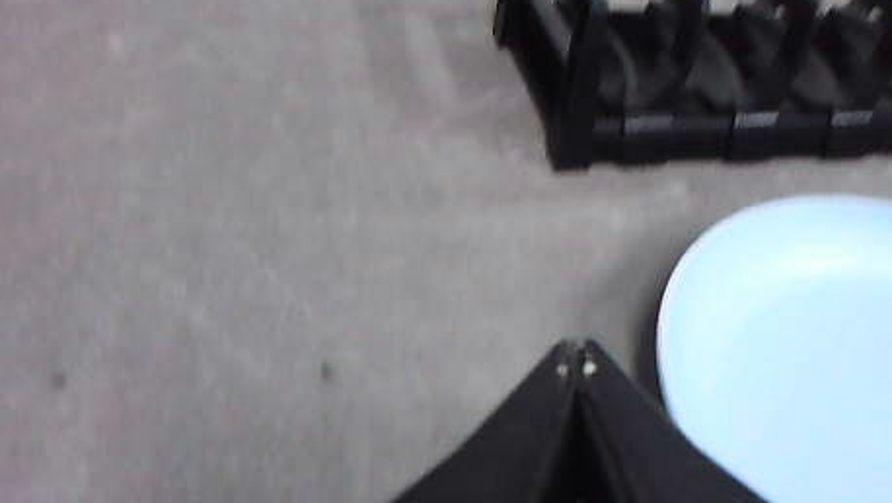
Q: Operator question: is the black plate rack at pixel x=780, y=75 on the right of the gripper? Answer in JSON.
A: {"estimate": true}
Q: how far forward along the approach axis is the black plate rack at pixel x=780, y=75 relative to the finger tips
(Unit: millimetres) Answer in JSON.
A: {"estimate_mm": 298}
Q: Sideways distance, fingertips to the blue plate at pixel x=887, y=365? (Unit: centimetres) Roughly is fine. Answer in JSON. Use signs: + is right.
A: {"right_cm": 11}
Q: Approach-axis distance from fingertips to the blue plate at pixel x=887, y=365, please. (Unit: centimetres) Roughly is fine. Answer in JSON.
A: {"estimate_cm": 15}
